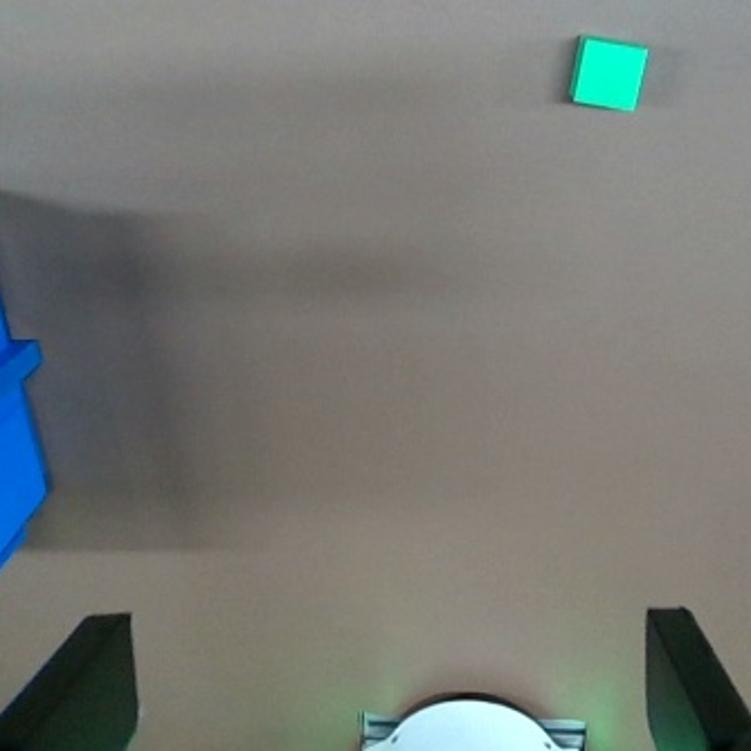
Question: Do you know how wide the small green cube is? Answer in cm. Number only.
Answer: 3.7

